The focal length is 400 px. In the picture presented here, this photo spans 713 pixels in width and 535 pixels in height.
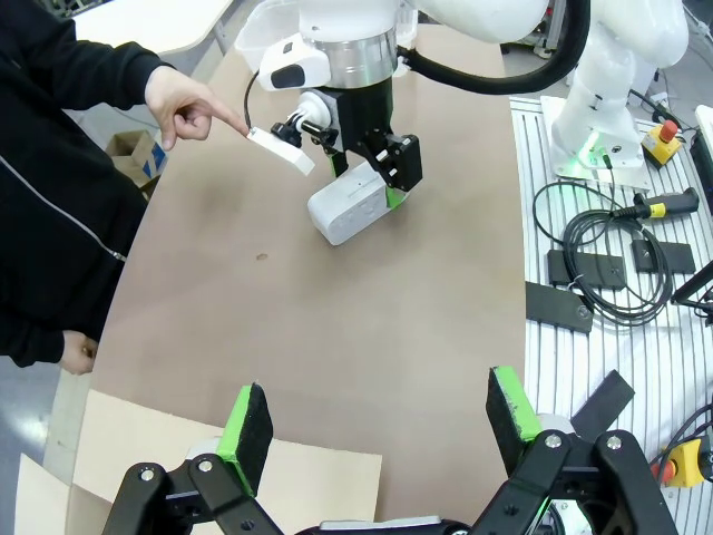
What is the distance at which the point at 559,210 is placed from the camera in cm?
69.6

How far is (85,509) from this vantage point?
0.350m

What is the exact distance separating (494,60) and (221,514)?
823 millimetres

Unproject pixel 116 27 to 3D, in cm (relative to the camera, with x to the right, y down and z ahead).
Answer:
(-90.0, -91.9, 113.0)

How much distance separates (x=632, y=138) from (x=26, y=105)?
107.8cm

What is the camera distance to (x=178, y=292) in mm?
548

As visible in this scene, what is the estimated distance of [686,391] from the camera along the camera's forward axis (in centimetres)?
51.3

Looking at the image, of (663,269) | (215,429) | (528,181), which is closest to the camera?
(215,429)

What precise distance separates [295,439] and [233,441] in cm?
37.7

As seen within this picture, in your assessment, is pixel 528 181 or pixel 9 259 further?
pixel 528 181

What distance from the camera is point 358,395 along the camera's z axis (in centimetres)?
46.1

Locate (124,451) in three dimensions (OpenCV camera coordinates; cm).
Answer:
(-24.7, 19.3, 35.1)

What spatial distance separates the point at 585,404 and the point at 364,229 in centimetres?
43.4

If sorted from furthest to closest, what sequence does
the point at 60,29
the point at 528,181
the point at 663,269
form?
the point at 528,181, the point at 663,269, the point at 60,29

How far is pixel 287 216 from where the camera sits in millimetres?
579

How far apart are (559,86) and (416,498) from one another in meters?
2.194

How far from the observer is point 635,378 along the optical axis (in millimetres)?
543

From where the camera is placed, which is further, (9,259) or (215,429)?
(9,259)

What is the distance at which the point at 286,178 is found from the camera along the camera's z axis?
60.9 cm

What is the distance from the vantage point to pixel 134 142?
1.852 m

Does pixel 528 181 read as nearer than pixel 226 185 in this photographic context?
No

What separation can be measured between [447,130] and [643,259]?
1.431 ft

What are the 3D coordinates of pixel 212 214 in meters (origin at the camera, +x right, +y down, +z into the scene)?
(-0.222, -0.088, 0.599)
